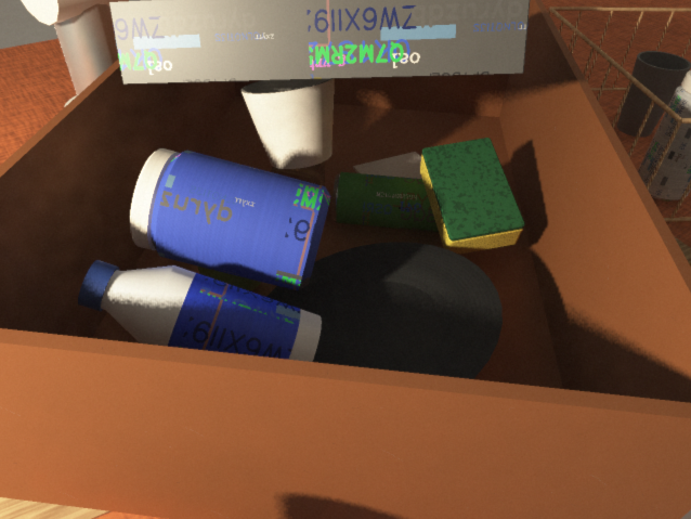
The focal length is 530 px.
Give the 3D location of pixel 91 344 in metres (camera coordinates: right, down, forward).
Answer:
(-0.109, 0.036, 0.226)

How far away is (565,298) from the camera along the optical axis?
1.407 ft

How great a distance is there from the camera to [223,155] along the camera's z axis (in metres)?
0.656

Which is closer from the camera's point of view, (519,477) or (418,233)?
(519,477)

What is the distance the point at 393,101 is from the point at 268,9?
0.405 meters

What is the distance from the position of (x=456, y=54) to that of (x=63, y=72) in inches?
28.19

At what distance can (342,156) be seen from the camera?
2.176 ft

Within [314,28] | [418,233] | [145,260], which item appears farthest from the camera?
[418,233]

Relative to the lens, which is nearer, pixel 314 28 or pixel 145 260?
pixel 314 28

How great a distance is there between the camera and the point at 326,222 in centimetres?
56.3

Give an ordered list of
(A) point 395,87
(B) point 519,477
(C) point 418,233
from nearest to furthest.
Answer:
(B) point 519,477
(C) point 418,233
(A) point 395,87

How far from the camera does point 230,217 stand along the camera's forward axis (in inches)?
14.12

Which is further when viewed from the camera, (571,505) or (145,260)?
(145,260)

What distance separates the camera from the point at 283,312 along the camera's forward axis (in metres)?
0.343

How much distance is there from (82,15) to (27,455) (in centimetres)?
47.8

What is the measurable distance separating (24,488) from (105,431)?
11.3 centimetres

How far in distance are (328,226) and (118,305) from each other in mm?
273

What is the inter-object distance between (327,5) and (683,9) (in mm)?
663

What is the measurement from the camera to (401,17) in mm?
367

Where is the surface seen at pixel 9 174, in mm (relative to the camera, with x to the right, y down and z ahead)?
(-206, -52, 323)

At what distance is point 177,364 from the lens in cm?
22.1

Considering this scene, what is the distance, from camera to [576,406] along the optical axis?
0.211 m

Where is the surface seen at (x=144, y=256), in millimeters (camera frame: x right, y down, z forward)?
(-196, -3, 514)
